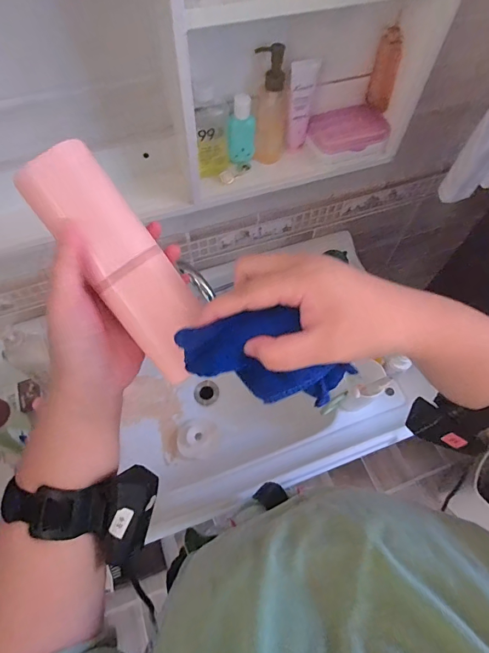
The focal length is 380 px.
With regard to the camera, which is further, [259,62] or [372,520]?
[259,62]

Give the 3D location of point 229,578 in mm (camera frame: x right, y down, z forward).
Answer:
(-11, 188, 286)

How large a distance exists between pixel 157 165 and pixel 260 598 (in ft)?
1.809

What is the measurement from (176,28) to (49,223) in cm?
23.6

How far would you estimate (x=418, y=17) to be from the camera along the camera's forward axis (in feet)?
1.591

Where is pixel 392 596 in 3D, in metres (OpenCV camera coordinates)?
(0.096, 0.175, 0.248)

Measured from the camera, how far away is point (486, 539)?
28.5 cm

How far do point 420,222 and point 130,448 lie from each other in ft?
3.006

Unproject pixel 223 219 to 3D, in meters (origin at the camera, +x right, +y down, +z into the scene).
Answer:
(-0.044, -0.220, 0.789)

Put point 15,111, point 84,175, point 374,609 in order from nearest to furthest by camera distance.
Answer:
point 374,609 < point 84,175 < point 15,111

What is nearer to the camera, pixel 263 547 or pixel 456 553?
pixel 456 553

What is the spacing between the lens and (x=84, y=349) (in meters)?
0.293

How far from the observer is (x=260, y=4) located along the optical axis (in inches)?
16.18

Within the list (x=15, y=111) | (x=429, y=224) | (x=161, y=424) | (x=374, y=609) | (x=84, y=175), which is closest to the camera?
(x=374, y=609)

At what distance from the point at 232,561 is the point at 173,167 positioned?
52.0 centimetres

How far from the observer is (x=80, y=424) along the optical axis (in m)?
0.293

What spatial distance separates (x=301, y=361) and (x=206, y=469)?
65.3 centimetres

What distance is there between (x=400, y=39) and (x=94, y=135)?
1.462ft

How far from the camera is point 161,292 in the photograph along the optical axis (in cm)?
31.7

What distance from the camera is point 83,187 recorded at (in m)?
0.289

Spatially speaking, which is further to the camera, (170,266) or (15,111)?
(15,111)

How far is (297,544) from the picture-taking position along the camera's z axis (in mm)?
301

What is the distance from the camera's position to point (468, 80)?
2.282ft
